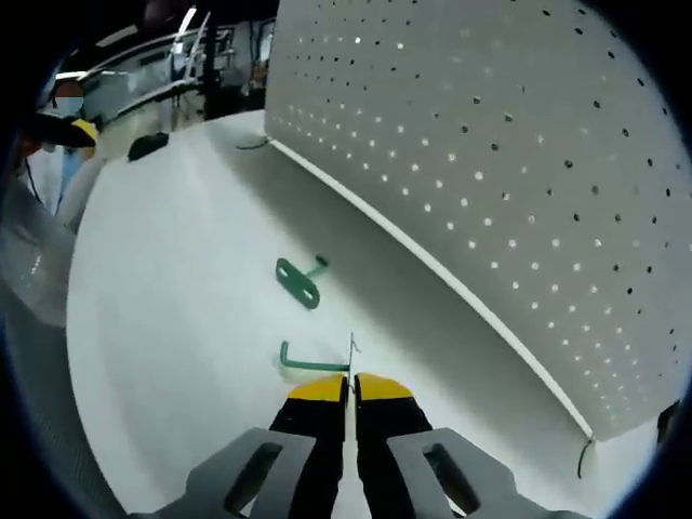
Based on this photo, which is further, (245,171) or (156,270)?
(245,171)

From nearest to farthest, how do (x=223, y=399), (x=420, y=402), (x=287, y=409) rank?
(x=287, y=409), (x=223, y=399), (x=420, y=402)

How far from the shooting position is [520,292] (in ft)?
0.493

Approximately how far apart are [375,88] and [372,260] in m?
0.162

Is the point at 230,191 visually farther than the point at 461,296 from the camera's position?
Yes

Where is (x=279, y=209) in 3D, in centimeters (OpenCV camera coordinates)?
(-7.4, -6.1, 22.6)

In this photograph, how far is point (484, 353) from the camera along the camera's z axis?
0.164 metres

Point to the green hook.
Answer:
(316, 366)

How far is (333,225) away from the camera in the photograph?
224 mm

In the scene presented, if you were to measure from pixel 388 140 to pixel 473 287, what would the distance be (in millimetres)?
153

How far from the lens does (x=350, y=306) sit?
171 millimetres

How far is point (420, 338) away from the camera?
0.536 ft

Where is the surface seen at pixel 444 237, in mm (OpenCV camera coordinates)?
(83, -27, 189)

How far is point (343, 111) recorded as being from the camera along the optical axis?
199 mm

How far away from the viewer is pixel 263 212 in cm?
21.8

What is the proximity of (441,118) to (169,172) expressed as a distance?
0.361 metres

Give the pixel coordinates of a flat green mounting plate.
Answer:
(298, 282)

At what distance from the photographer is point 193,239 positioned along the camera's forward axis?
17.9 cm
